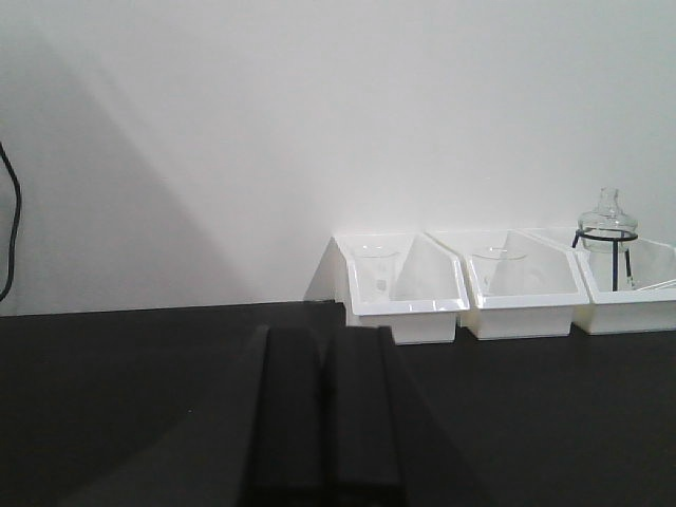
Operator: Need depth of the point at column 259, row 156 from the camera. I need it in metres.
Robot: 0.838 m
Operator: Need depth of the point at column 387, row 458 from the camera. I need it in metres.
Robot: 0.073 m
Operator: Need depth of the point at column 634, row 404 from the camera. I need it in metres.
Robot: 0.542 m
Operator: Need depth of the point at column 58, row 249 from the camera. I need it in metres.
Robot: 0.829 m
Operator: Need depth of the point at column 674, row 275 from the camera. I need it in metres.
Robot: 0.735 m
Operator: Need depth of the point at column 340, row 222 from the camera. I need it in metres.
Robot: 0.872 m
